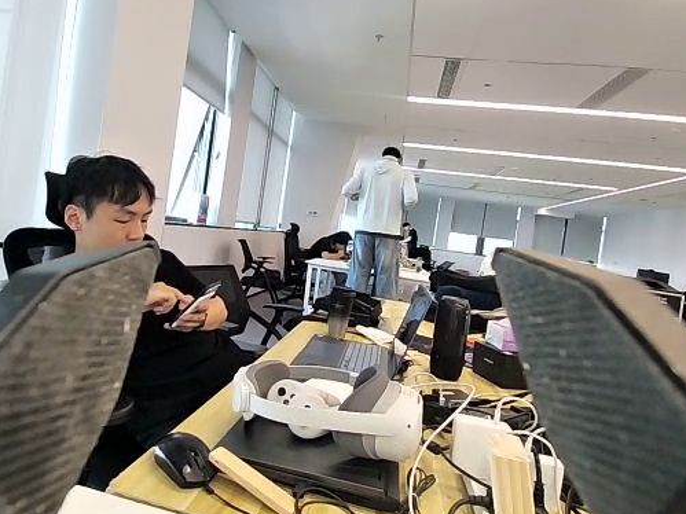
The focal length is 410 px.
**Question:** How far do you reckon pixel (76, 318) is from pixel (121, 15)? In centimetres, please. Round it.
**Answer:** They're about 166 cm apart.

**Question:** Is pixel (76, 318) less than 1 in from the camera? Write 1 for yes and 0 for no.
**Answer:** 0

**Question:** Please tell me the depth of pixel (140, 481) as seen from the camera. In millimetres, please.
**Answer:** I'd say 527 mm.

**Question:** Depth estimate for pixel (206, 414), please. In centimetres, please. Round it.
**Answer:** Close to 72 cm.

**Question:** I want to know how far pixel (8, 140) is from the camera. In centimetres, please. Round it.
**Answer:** Approximately 132 cm.

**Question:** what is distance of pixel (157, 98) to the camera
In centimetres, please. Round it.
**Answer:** Looks like 161 cm.

